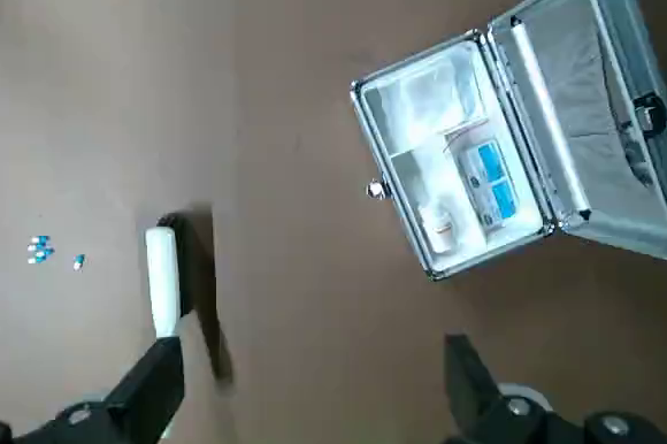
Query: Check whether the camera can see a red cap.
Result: no
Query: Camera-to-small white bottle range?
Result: 20.7 inches
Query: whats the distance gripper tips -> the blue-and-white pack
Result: 16.7 inches
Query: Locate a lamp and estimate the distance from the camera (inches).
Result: not in this picture
